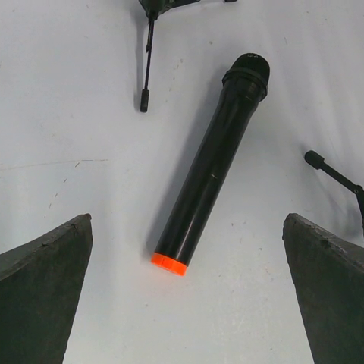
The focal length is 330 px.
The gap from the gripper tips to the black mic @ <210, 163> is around 165 mm.
